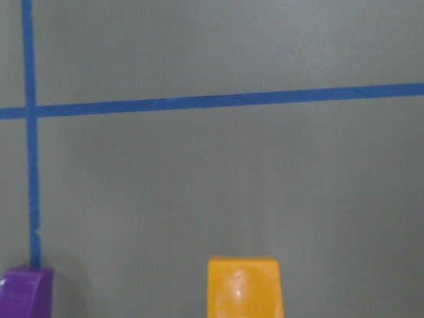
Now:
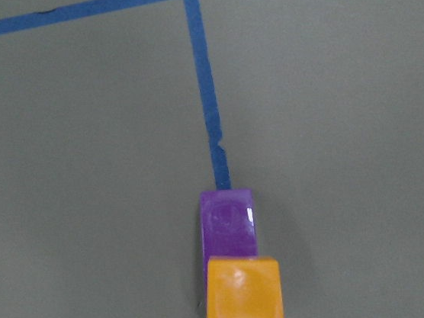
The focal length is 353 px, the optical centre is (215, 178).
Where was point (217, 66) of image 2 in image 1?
[43, 173]
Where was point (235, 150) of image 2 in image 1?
[47, 238]
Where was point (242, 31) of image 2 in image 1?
[64, 149]
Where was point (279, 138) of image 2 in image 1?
[80, 234]
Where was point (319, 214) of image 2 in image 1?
[101, 296]
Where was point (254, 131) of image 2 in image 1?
[63, 226]
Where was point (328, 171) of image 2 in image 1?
[112, 264]
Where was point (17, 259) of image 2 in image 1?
out of view
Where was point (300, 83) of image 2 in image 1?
[101, 194]
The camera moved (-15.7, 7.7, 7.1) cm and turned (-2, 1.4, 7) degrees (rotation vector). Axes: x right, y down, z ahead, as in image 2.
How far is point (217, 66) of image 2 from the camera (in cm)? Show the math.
Same point in image 1: (43, 173)
Lens distortion: small
With the camera's turn undone = (43, 173) rotated by (2, -1.4, -7) degrees = (32, 182)
Shift in x = 32 − 217 = -185 px
Pixels from centre = 32 − 215 = -183 px
Depth = (focal length × move right − pixels from centre × move ahead) ÷ shift = (353 × (-15.7) − (-183) × 7.1) ÷ (-185) = (-5542.1 − (-1299.3)) ÷ (-185) = -4242.8 ÷ (-185) = 22.9 cm
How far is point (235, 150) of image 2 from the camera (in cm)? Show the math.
Same point in image 1: (47, 238)
Lens distortion: small
With the camera's turn undone = (47, 238) rotated by (2, -1.4, -7) degrees = (45, 247)
Shift in x = 45 − 235 = -190 px
Pixels from centre = 45 − 215 = -170 px
Depth = (focal length × move right − pixels from centre × move ahead) ÷ shift = (353 × (-15.7) − (-170) × 7.1) ÷ (-190) = (-5542.1 − (-1207)) ÷ (-190) = -4335.1 ÷ (-190) = 22.8 cm
